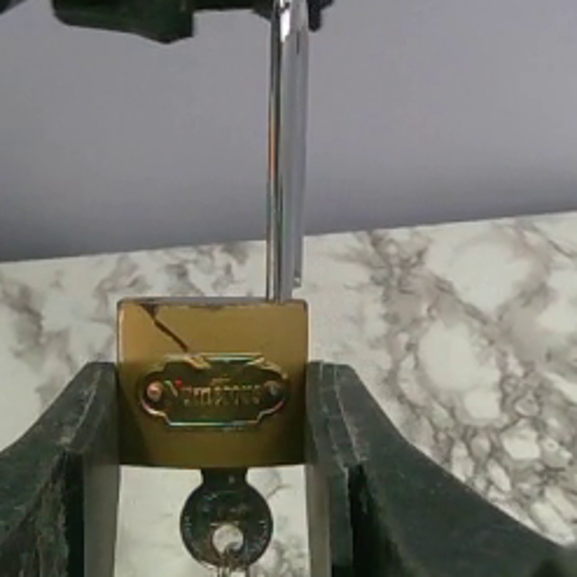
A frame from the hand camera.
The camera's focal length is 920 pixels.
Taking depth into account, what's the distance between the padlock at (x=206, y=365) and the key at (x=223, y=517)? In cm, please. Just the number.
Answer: 2.7
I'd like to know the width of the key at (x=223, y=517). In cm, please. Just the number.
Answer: 1.5
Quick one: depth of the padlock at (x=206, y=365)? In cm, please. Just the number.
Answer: 14.1
